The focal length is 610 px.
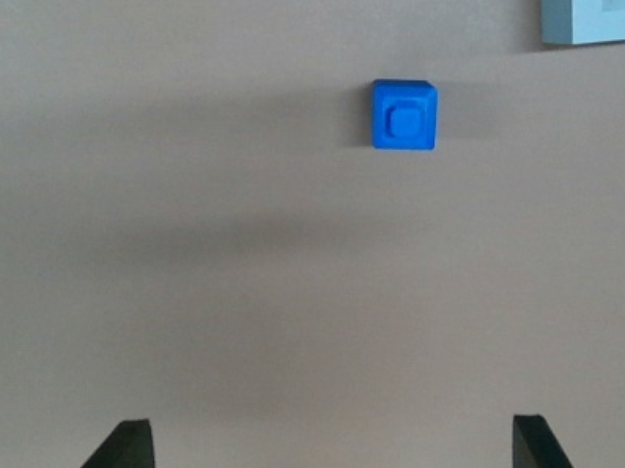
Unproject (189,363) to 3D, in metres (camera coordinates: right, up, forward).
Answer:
(-0.114, -0.121, 0.591)

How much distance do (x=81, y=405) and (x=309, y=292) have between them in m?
0.252

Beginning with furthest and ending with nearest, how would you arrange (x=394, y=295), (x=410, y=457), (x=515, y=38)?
(x=410, y=457) → (x=394, y=295) → (x=515, y=38)

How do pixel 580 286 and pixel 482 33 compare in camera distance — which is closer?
pixel 482 33

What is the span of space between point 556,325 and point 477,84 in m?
0.235

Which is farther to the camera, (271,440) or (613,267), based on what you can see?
(271,440)

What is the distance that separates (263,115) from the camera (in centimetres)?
51.2

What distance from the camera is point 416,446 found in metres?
0.600

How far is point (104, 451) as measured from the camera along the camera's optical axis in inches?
5.19

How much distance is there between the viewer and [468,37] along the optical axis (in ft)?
1.564

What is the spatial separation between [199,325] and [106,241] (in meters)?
0.112

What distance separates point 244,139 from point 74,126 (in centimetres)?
14.3

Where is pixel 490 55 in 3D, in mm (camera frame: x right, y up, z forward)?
(146, 146, 480)

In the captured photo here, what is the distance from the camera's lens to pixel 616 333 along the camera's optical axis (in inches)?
21.43

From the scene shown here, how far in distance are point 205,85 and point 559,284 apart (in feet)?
1.170

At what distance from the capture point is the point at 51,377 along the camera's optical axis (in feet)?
1.993

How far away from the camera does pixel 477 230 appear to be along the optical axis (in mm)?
526

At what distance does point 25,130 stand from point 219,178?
16.7 cm

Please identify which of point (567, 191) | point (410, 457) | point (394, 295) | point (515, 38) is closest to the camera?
point (515, 38)

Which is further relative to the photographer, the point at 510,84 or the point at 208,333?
the point at 208,333

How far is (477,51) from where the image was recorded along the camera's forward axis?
47.9 centimetres

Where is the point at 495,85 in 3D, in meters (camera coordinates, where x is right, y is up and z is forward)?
(0.152, 0.123, 0.487)

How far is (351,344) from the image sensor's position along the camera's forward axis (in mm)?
571
